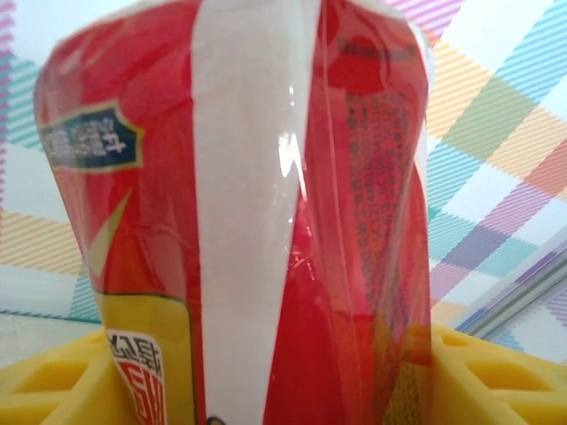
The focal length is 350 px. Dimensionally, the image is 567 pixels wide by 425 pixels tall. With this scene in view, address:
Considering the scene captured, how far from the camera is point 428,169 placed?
0.452m

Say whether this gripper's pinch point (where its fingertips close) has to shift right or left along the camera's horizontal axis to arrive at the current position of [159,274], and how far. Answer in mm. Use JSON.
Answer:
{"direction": "left", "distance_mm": 21}

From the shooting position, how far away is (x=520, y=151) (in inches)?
18.15

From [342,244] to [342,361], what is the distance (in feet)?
0.067

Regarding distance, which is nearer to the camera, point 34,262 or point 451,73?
point 451,73

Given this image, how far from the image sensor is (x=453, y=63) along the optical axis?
1.192ft

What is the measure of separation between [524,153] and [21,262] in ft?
2.178

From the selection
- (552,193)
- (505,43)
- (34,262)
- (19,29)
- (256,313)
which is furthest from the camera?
(552,193)

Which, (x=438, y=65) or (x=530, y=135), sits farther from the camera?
(x=530, y=135)

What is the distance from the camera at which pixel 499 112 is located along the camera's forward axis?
16.35 inches

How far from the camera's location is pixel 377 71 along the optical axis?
0.208 feet

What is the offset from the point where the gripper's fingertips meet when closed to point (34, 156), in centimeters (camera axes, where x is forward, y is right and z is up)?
(25.2, -24.6, 9.3)

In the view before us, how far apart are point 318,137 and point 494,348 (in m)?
0.061

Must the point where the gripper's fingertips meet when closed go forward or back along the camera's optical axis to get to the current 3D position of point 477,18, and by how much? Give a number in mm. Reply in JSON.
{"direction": "forward", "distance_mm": 246}

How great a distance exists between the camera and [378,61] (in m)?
0.063

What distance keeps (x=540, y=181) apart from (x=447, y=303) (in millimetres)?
287

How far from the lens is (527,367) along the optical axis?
6.9 cm

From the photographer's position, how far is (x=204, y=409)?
0.058 m

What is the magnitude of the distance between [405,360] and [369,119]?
0.162ft

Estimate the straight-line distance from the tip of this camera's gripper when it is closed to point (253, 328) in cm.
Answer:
4.0

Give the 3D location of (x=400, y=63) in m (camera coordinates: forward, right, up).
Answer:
(0.065, 0.023, 0.028)

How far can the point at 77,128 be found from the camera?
2.46 inches

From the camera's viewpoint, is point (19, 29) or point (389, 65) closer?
point (389, 65)

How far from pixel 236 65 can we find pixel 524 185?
58.1 centimetres

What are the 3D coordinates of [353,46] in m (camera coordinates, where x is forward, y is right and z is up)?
(0.062, 0.013, 0.030)

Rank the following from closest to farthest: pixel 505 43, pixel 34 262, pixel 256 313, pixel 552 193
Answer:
1. pixel 256 313
2. pixel 505 43
3. pixel 34 262
4. pixel 552 193

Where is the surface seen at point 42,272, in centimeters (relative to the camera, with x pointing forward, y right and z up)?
(43.6, -29.8, -7.4)
